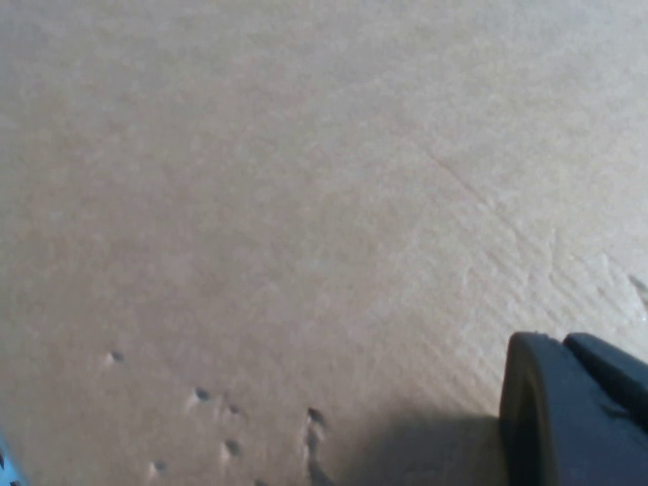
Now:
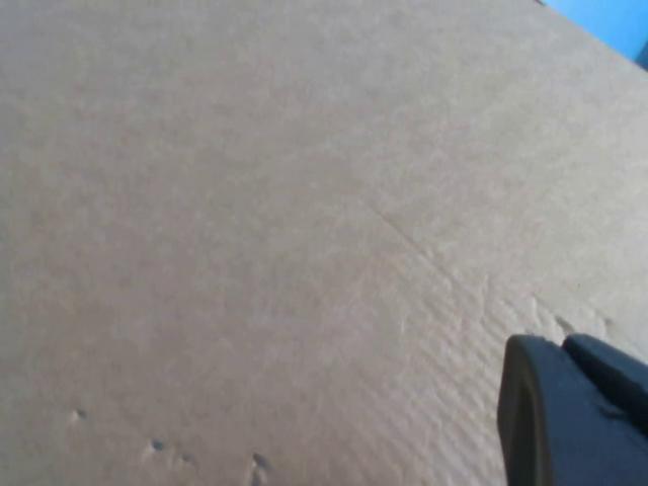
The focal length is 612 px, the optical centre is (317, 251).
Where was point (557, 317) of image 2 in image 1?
[630, 276]
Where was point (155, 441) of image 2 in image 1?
[199, 390]
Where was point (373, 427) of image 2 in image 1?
[437, 385]
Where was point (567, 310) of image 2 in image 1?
[640, 269]
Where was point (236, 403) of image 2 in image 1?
[287, 352]
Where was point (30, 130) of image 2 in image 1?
[55, 49]
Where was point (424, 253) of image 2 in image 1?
[485, 202]
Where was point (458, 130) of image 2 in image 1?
[516, 73]
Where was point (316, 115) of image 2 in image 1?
[364, 51]
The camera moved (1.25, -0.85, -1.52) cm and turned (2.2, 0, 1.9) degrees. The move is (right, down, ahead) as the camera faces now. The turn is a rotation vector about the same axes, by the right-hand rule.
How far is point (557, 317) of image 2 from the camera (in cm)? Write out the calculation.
In image 1: (630, 276)
Lens distortion: small
Corrected for the turn = (630, 276) rotated by (-2.2, 0, -1.9) degrees = (632, 289)
Shift in x = 632 - 557 = 75 px
Pixels from centre = 632 - 317 = 315 px
Depth = (focal length · move right - pixels from centre · move ahead) / shift = (612 · 1.25 - 315 · (-1.52)) / 75 = (765 - (-478.8)) / 75 = 1243.8 / 75 = 16.6 cm
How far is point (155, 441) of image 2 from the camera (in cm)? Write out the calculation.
In image 1: (199, 390)
Lens distortion: small
Corrected for the turn = (199, 390) rotated by (-2.2, 0, -1.9) degrees = (203, 419)
Shift in x = 203 - 155 = 48 px
Pixels from centre = 203 - 317 = -114 px
Depth = (focal length · move right - pixels from centre · move ahead) / shift = (612 · 1.25 - (-114) · (-1.52)) / 48 = (765 - 173.28) / 48 = 591.72 / 48 = 12.3 cm
